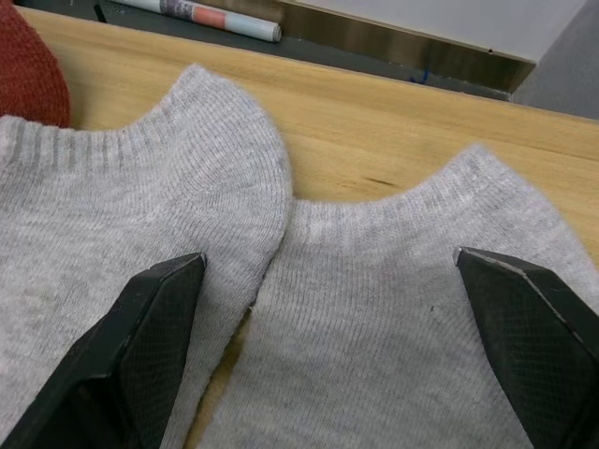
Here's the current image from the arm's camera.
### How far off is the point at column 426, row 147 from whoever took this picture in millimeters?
123mm

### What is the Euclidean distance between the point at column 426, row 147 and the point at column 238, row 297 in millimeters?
80mm

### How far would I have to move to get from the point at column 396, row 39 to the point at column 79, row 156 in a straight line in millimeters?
874mm

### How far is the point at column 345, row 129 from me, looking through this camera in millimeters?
125mm

